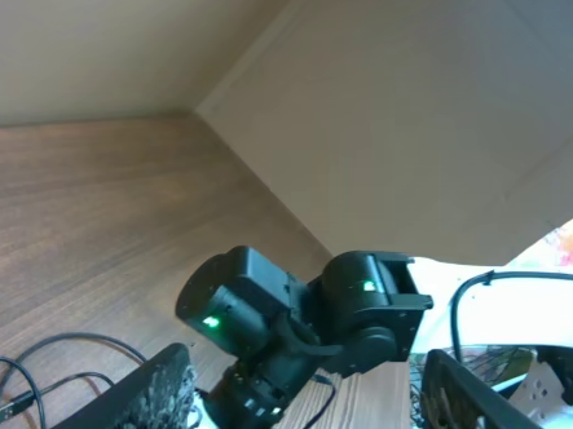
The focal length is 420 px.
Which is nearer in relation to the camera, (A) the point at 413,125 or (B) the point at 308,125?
(A) the point at 413,125

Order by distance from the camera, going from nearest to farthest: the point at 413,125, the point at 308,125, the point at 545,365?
1. the point at 545,365
2. the point at 413,125
3. the point at 308,125

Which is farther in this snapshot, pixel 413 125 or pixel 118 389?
pixel 413 125

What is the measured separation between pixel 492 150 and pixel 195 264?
2.224 feet

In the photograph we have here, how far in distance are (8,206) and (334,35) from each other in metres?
0.73

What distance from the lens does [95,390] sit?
41.3 cm

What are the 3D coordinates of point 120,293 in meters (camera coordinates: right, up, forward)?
(-0.199, -0.096, 0.516)

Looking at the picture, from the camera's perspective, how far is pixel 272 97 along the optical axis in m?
1.02

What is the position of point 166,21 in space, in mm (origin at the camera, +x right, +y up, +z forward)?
(-190, 306, 676)

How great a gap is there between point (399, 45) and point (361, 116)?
0.563ft

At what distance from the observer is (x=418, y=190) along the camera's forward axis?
967mm

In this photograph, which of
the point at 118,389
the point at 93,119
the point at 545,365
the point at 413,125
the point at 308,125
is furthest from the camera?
the point at 308,125

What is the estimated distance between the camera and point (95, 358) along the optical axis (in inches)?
17.15

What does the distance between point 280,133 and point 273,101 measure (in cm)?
7.8

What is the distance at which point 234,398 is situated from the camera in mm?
315

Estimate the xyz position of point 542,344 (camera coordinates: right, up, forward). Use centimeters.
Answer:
(20.9, -10.6, 32.6)

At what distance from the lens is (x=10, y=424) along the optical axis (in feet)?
1.14

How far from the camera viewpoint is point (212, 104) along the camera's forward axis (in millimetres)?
1063

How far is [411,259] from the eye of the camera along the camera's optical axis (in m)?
0.33

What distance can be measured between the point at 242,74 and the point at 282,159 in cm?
22.6

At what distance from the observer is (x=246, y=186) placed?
0.98 m

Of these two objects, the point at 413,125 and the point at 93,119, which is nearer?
the point at 93,119

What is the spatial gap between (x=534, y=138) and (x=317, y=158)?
0.48 metres
